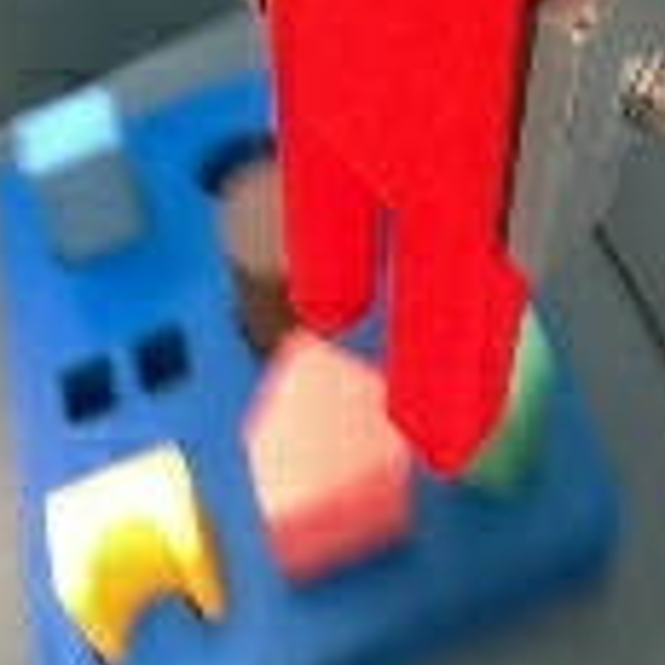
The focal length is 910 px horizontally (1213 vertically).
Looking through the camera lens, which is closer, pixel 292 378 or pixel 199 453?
pixel 292 378

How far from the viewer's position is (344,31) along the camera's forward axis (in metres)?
0.129

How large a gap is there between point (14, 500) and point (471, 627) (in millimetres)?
217

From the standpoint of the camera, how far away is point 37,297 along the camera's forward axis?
418mm

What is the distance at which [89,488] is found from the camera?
321mm

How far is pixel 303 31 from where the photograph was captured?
0.137 m

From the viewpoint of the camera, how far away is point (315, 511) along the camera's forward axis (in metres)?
0.315

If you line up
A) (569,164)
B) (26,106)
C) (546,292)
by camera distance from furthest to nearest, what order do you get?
(26,106), (546,292), (569,164)

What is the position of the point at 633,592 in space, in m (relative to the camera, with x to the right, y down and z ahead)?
(0.130, 0.084, 0.390)

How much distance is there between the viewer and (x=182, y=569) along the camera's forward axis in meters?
0.346

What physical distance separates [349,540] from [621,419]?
6.16 inches

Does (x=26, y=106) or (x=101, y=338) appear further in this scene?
(x=26, y=106)

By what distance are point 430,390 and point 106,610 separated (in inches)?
7.94

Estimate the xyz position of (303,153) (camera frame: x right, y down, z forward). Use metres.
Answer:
(-0.005, -0.024, 0.161)

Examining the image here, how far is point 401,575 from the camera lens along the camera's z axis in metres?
0.351

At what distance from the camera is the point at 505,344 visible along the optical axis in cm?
16.0

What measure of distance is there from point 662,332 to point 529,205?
335mm

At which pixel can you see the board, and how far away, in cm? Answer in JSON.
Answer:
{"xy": [471, 563], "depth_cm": 35.0}
